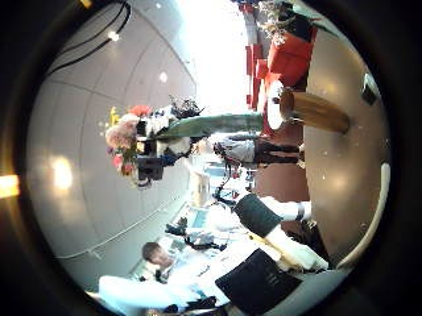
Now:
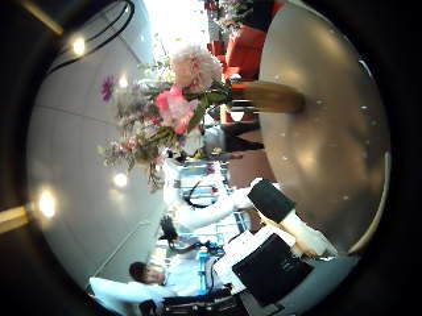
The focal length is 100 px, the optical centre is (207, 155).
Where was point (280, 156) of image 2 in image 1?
[319, 174]
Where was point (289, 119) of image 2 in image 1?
[333, 138]
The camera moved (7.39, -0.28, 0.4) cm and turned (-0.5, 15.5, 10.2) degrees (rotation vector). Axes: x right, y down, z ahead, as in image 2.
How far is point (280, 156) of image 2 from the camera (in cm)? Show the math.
Match in image 1: (319, 174)
Lens distortion: too large to triangulate
Depth by eye ≈ 42.4 cm
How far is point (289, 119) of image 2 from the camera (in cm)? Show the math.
Match in image 1: (333, 138)
Lens distortion: too large to triangulate
Depth by eye ≈ 32.8 cm
